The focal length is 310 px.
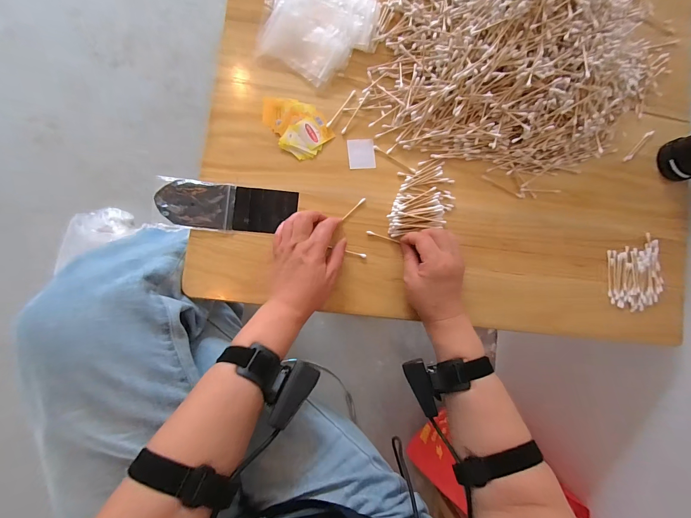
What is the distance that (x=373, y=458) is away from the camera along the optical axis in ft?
1.326

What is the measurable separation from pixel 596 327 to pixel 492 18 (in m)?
0.474

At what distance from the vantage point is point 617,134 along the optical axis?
489 millimetres

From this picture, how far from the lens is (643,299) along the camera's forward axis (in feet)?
1.604

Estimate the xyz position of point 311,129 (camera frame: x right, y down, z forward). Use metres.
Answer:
(-0.048, -0.182, 0.438)

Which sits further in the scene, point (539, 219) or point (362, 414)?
point (362, 414)

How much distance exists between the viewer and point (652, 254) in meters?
0.491

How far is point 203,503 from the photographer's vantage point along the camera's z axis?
0.823ft

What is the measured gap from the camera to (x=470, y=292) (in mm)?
469

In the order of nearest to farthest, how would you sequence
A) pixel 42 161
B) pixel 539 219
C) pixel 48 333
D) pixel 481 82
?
pixel 48 333 < pixel 481 82 < pixel 539 219 < pixel 42 161

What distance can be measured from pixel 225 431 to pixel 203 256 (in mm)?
221

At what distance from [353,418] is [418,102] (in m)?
0.831

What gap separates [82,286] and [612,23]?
2.467ft

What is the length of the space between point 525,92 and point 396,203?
0.242m

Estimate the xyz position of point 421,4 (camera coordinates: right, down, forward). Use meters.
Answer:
(0.110, -0.367, 0.448)

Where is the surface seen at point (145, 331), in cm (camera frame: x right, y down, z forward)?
(-21.7, 7.8, 33.8)

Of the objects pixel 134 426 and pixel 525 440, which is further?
pixel 525 440

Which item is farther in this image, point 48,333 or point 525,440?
point 525,440

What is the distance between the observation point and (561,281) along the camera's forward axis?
0.483 metres

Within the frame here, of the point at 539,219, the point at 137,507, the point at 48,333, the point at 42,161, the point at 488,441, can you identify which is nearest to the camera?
the point at 137,507

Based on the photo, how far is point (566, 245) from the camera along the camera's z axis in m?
0.490

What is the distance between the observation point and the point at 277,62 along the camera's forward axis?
431mm

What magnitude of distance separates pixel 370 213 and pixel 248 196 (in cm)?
17.2
